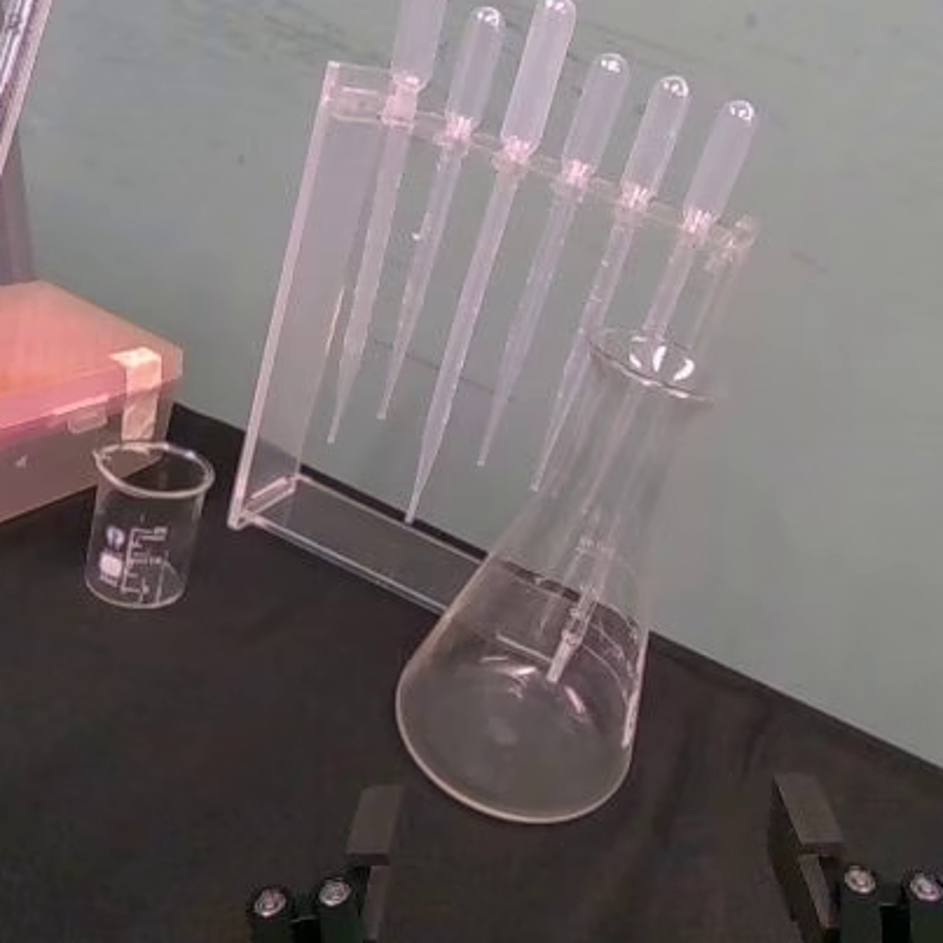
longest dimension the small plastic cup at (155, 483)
6.0 cm

